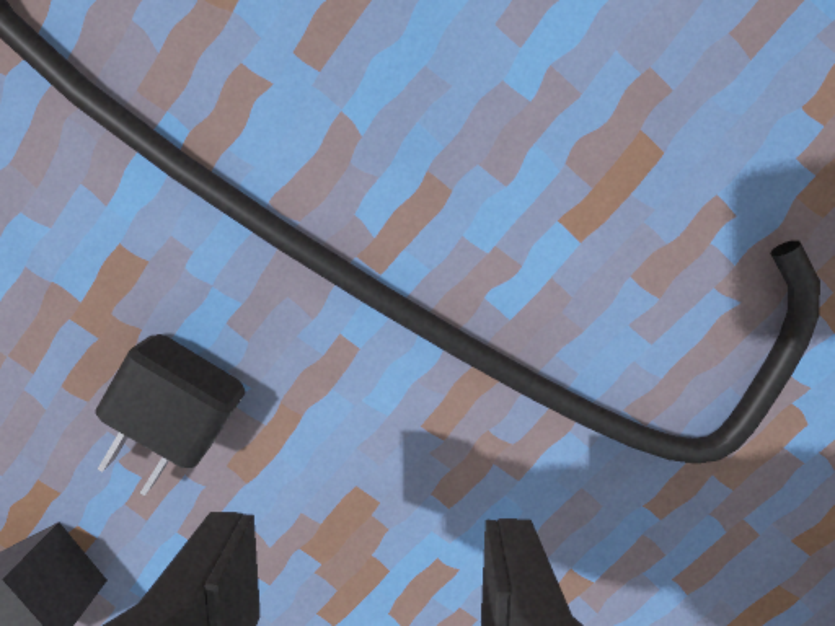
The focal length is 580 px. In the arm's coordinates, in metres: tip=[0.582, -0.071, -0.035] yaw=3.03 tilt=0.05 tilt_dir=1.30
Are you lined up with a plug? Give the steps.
Plug: at (168, 403)
Spot straight below the gripper: (391, 426)
Error right in the picture ≈ -0.054 m
Error up in the picture ≈ 0.014 m
Picture right, in the arm's axes = (cos(yaw), sin(yaw)) = (cos(3.03), sin(3.03)) = (-0.994, 0.111)
Picture up, in the arm's axes = (-sin(yaw), cos(yaw)) = (-0.111, -0.994)
Move = error right × picture right + error up × picture up = -0.054 × (-0.994, 0.111) + 0.014 × (-0.111, -0.994) = (0.052, -0.020) m
Goal = tip + move = (0.582, -0.071) + (0.052, -0.020) = (0.634, -0.091) m
Distance to move = √(0.052² + (-0.020)²) = 0.056 m
Lined up (within 0.02 m)? 0.056 ≥ 0.02, so no
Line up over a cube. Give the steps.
Cube: at (46, 581)
Spot straight below the gripper: (391, 426)
Error right in the picture ≈ -0.096 m
Error up in the picture ≈ -0.042 m
Picture right, in the arm's axes = (cos(yaw), sin(yaw)) = (cos(3.03), sin(3.03)) = (-0.994, 0.111)
Picture up, in the arm's axes = (-sin(yaw), cos(yaw)) = (-0.111, -0.994)
Move = error right × picture right + error up × picture up = -0.096 × (-0.994, 0.111) + (-0.042) × (-0.111, -0.994) = (0.100, 0.031) m
Goal = tip + move = (0.582, -0.071) + (0.100, 0.031) = (0.682, -0.040) m
Distance to move = √(0.100² + 0.031²) = 0.105 m
Lined up already (within 0.02 m)? 0.105 ≥ 0.02, so no
